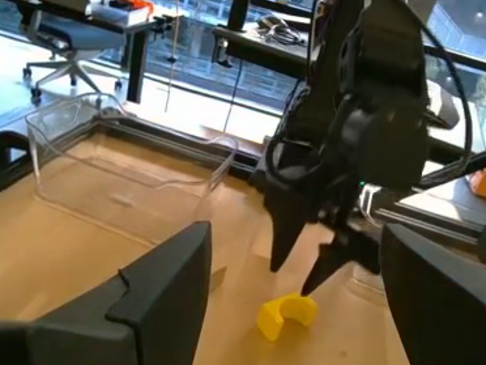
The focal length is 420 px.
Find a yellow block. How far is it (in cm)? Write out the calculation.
Position in the image: (294, 308)
Endpoints: (259, 327), (314, 301)
Span in the image = sqrt((314 - 259)**2 + (327 - 301)**2) = 61 px
Physical span ~ 6.9 cm
Distance from the camera = focal length * physical span / span in the image = 420 * 6.9 / 61 = 47.5 cm
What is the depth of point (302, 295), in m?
0.475
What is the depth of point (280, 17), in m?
1.434
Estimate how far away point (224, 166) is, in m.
0.663
